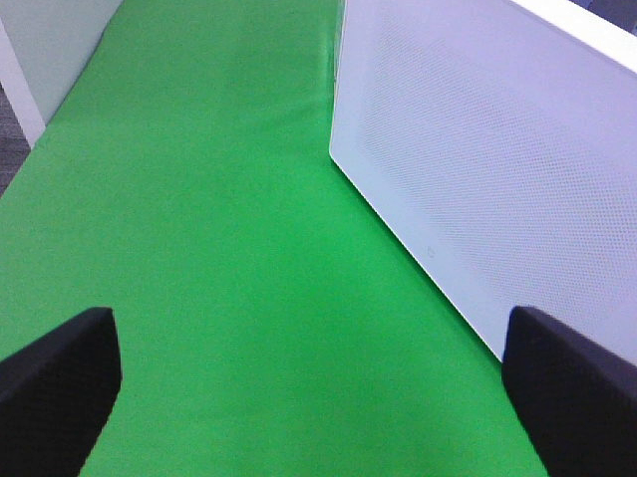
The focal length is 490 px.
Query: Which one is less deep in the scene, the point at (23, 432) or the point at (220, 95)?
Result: the point at (23, 432)
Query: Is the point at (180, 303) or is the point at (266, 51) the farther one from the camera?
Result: the point at (266, 51)
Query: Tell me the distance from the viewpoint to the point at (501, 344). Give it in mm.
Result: 359 millimetres
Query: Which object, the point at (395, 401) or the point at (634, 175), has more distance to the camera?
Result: the point at (395, 401)
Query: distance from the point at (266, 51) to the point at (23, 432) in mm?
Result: 608 millimetres
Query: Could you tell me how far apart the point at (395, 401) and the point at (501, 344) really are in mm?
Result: 87 millimetres
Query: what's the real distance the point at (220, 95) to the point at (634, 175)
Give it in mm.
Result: 450 millimetres
